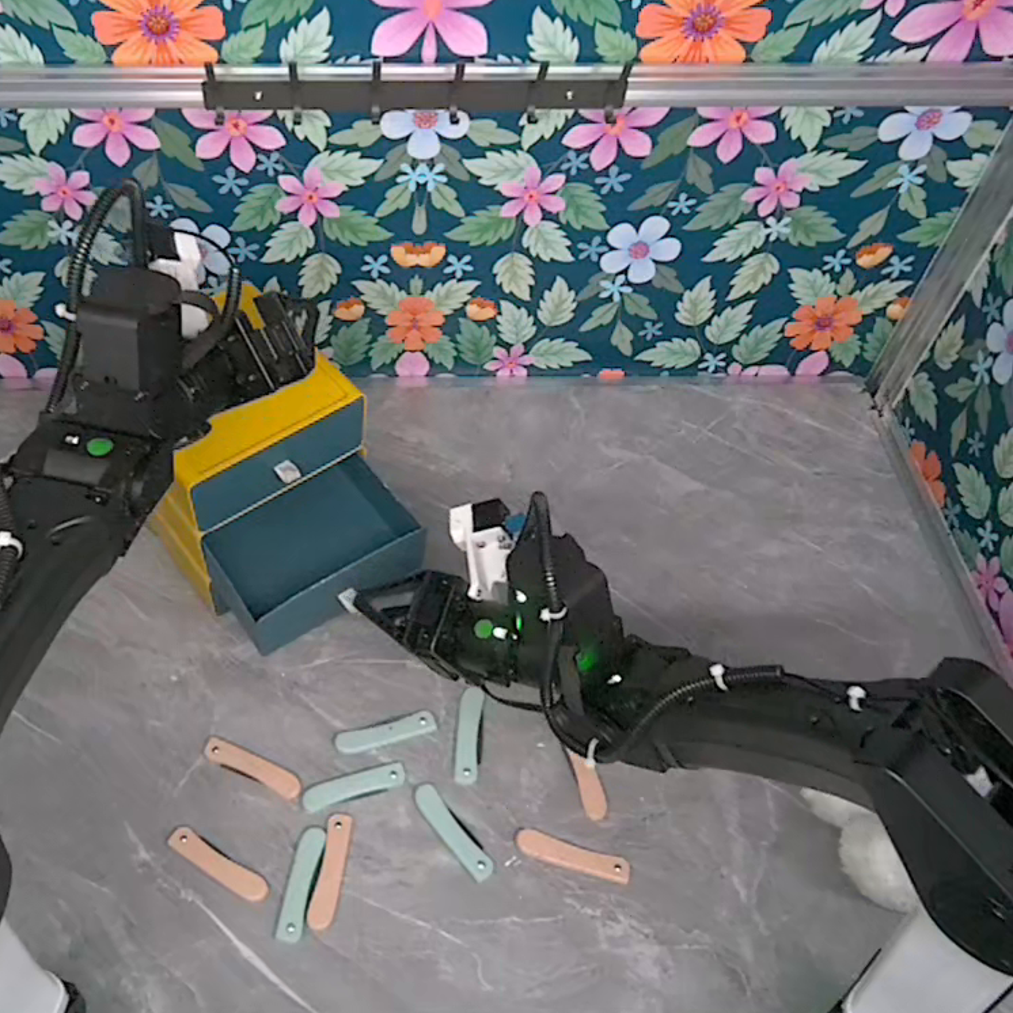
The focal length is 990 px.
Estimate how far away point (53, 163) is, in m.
1.031
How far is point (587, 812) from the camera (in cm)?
88.5
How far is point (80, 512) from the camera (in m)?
0.564
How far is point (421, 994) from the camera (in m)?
0.799
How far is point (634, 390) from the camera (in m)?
1.228
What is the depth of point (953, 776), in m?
0.479
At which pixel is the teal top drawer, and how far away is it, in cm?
(264, 474), 88.1 cm
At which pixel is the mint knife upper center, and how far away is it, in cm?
(422, 724), 93.8 cm
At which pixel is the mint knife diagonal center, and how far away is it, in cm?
(471, 853), 86.6 cm
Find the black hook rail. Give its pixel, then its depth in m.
(543, 94), 0.914 m
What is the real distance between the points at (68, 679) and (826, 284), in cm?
94.5
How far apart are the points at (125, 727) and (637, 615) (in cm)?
52.2
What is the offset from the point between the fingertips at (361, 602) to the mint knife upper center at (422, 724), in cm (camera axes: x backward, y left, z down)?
-8.3, -5.8, 12.6
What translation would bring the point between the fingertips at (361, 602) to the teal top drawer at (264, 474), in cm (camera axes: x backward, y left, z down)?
-2.5, 8.7, -11.0
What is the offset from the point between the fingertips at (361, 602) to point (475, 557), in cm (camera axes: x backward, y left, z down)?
4.7, -9.3, -4.2
